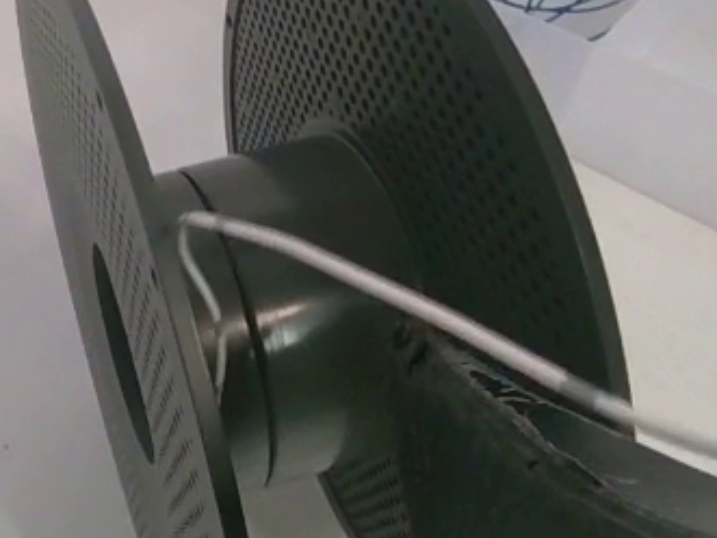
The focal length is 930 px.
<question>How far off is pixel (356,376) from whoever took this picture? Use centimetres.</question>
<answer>Roughly 18.3 centimetres from the viewpoint.</answer>
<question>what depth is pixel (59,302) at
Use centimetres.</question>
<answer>It's roughly 34.8 centimetres from the lens.</answer>
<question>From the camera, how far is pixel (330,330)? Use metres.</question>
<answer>Approximately 0.178 metres.</answer>
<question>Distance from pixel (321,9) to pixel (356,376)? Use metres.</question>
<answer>About 0.075 metres, straight-line.</answer>
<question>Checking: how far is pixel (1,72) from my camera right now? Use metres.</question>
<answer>Estimated at 0.430 metres.</answer>
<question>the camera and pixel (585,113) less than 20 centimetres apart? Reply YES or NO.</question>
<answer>NO</answer>
